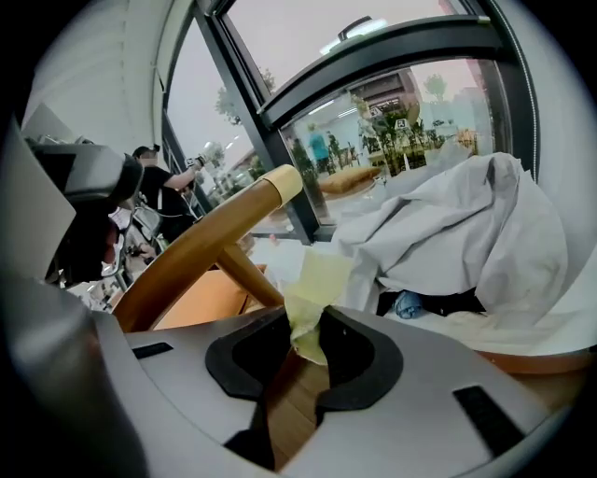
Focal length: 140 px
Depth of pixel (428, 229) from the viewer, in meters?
Estimated at 0.249 m.

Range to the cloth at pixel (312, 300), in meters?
Roughly 0.095 m from the viewpoint.

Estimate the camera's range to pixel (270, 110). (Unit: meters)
The depth is 0.445 m.

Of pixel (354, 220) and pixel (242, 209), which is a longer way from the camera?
Pixel (354, 220) is the farther one.

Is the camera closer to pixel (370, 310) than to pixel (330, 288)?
no

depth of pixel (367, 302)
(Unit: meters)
Approximately 0.338 m.

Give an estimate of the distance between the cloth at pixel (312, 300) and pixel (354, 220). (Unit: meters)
Around 0.546 m, point to point.

